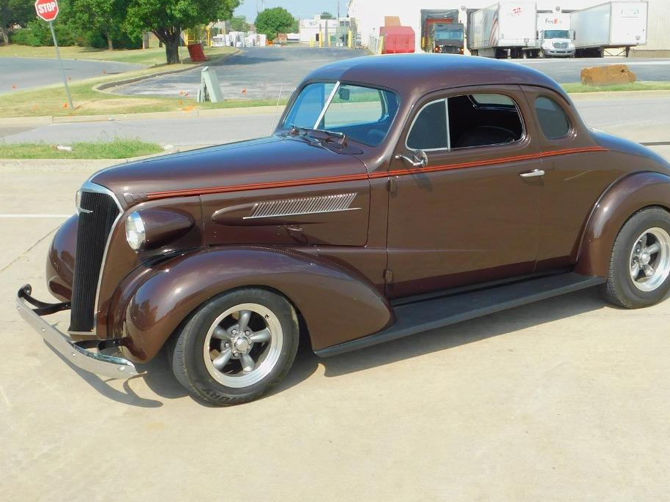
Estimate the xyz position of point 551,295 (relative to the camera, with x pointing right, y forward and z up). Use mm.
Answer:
(1338, 5033, -275)

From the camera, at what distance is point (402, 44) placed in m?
47.4

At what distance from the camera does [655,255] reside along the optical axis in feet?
18.1

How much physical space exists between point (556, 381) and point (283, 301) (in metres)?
1.53

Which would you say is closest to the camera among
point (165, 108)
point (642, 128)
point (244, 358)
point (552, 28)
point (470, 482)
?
point (470, 482)

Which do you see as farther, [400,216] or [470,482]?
[400,216]

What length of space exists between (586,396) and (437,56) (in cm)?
244

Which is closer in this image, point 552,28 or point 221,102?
point 221,102

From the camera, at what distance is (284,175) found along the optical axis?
14.4ft

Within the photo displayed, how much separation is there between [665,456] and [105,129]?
50.0 feet

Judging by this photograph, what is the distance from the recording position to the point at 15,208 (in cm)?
902

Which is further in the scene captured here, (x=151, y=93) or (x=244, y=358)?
(x=151, y=93)

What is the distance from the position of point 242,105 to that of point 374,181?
1617 centimetres

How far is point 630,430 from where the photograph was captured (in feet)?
12.6

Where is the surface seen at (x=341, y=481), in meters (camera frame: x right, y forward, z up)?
(0.03, 3.55, -0.99)

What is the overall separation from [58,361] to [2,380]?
349mm

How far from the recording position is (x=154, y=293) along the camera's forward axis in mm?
4008

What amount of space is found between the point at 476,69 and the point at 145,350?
2569 millimetres

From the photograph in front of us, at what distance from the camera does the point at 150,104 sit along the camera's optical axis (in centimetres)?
2173

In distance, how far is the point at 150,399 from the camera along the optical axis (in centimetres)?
443

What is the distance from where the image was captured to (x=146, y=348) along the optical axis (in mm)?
4043

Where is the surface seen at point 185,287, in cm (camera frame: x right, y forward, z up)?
(-71, 397, -17)

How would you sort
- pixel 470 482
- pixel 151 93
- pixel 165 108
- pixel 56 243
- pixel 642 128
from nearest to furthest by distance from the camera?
pixel 470 482
pixel 56 243
pixel 642 128
pixel 165 108
pixel 151 93
